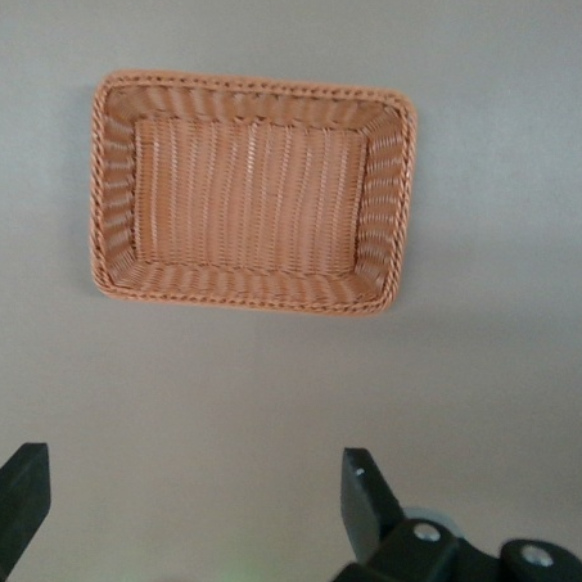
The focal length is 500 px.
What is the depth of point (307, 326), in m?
0.630
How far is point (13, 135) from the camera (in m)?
0.587
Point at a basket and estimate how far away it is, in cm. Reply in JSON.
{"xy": [247, 192], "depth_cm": 59.7}
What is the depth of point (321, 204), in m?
0.600
